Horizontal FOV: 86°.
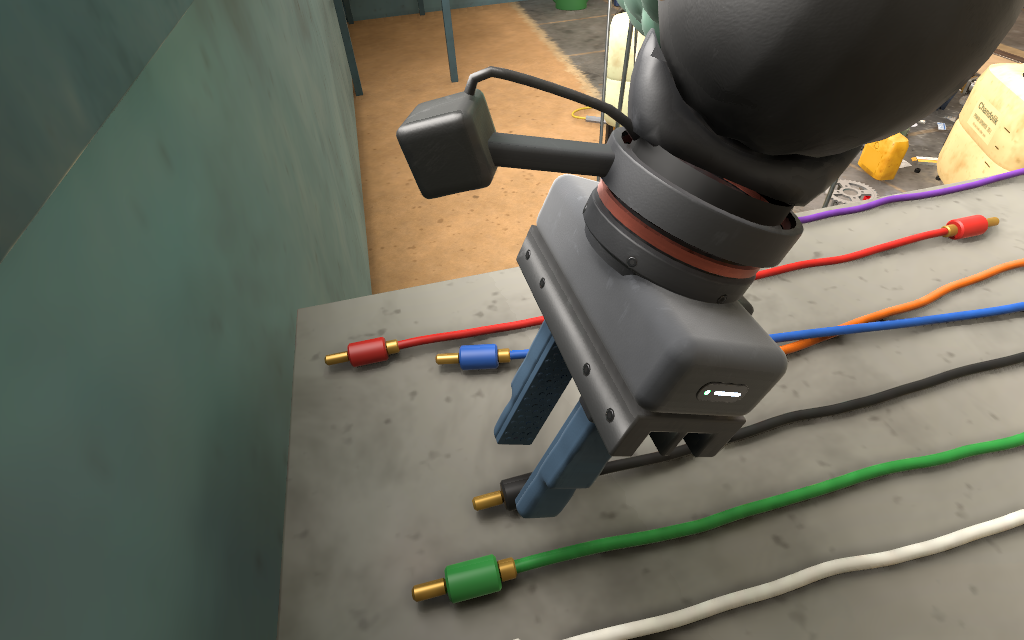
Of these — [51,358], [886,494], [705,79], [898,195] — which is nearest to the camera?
[705,79]

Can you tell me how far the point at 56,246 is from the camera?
9.53 inches

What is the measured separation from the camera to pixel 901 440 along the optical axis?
11.97 inches

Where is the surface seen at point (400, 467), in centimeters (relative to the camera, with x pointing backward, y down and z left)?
(-30.8, 8.2, 6.2)

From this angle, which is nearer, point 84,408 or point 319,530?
point 84,408

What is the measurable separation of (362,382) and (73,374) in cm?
15.1

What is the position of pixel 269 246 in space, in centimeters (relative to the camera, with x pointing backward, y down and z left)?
(-59.5, -7.9, 26.2)

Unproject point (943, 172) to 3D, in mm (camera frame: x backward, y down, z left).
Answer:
(-1602, -430, -1257)

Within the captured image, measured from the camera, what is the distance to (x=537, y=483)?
238mm

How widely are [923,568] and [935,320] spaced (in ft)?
0.587

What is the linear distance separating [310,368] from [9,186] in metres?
0.225

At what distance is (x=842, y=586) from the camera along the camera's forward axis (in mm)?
250

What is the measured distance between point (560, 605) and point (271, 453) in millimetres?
312

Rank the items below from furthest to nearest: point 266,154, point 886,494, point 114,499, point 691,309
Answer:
1. point 266,154
2. point 886,494
3. point 114,499
4. point 691,309

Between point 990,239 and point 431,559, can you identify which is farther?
point 990,239

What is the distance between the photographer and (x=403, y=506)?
29.0 cm

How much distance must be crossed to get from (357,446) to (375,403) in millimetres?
32

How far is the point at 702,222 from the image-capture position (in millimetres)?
156

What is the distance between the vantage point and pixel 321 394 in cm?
35.0

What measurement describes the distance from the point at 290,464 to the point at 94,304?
0.414ft

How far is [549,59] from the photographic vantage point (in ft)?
9.960

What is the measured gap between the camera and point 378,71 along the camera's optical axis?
3033 millimetres

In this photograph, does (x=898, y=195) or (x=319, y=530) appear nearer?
(x=319, y=530)
